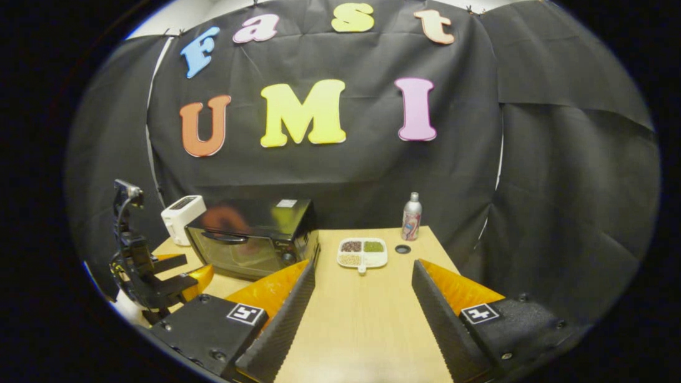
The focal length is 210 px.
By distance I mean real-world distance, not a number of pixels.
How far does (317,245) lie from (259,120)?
591 mm

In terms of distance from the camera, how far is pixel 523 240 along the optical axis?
0.534m

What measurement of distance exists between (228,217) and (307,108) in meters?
0.534

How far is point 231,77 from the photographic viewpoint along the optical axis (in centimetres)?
63.0

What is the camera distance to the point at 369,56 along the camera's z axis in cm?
63.5

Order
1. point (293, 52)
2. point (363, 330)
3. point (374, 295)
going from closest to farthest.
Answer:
1. point (363, 330)
2. point (374, 295)
3. point (293, 52)

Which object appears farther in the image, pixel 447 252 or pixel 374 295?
pixel 447 252

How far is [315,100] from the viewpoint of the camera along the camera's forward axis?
0.709 meters

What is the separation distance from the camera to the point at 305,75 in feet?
2.225

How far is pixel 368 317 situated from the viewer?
367 millimetres

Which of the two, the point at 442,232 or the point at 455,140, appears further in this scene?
the point at 442,232

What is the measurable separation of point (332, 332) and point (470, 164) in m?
0.868

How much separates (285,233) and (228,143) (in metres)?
0.598

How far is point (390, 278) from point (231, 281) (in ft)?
1.557

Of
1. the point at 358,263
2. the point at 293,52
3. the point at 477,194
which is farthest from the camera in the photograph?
the point at 477,194

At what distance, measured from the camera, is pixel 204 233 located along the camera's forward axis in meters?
0.428

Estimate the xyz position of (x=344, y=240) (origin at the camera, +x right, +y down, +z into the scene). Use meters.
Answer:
(0.012, 0.196, 0.691)

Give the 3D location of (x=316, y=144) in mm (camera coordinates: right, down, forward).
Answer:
(-97, -208, 766)

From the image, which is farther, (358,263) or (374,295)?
(358,263)

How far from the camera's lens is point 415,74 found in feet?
2.108

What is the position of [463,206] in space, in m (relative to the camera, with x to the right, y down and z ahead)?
(0.569, 0.084, 0.805)

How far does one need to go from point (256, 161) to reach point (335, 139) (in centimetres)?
34.7

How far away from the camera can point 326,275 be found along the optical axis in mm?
530
